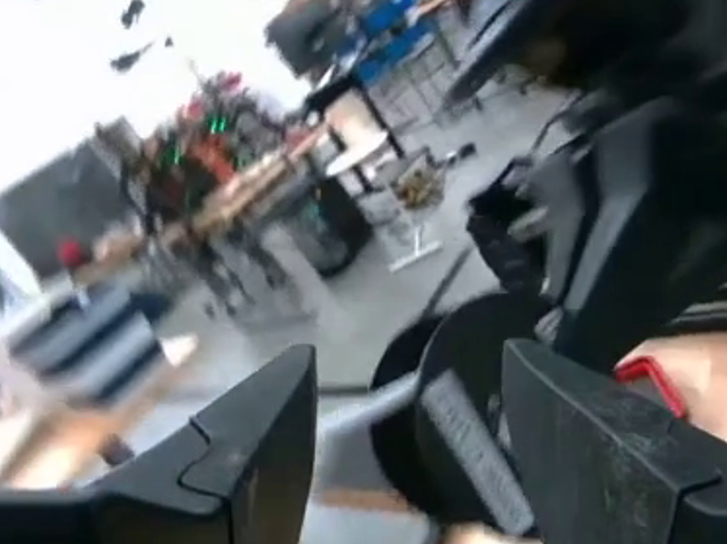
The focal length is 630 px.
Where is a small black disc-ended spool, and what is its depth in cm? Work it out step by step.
Position in the image: (465, 457)
Edge pixels: (471, 522), (487, 295)
Apparent span = sqrt((487 - 471)^2 + (522 - 295)^2) = 228 px
True span ≈ 6.0 cm
Distance = focal length * true span / apparent span = 630 * 6.0 / 228 = 16.6 cm
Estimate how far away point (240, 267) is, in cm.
463.3
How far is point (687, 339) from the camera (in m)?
0.74
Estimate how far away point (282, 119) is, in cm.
511.4
